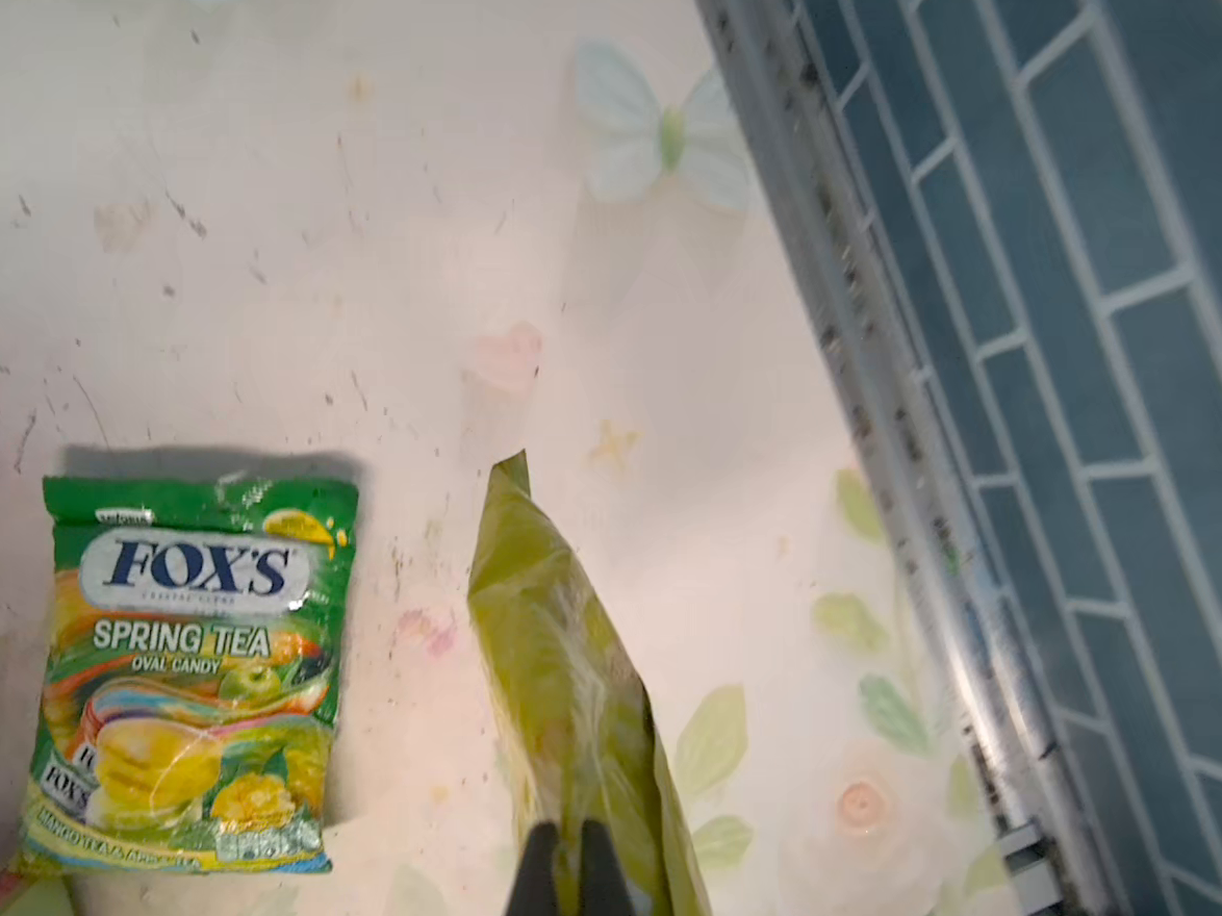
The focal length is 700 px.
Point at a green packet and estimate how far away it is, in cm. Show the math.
Position in the image: (200, 590)
Edges: (46, 667), (339, 687)
Span in pixels = sqrt((339 - 46)^2 + (687 - 667)^2) = 294 px
True span: about 12.0 cm
Distance = focal length * true span / span in pixels = 700 * 12.0 / 294 = 28.6 cm
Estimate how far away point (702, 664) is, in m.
0.342
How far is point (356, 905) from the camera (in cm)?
31.7
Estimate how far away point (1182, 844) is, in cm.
32.4
